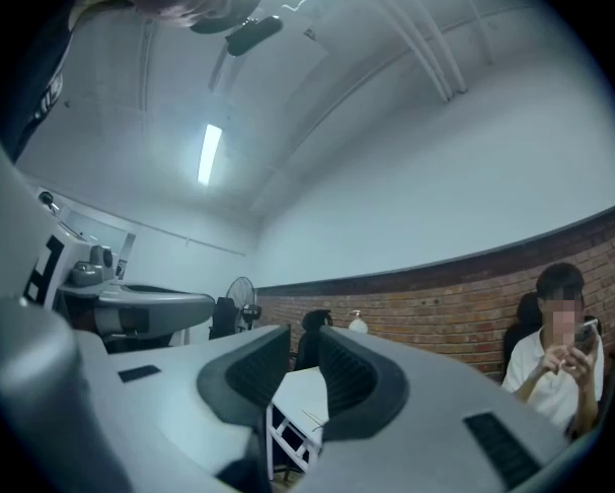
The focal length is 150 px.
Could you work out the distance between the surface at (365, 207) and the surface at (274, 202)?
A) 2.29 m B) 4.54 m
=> A)
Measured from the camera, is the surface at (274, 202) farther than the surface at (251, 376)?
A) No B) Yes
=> B)
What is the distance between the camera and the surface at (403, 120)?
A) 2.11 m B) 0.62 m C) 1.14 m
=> C)
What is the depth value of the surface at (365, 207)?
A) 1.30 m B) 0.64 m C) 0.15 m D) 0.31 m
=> A)
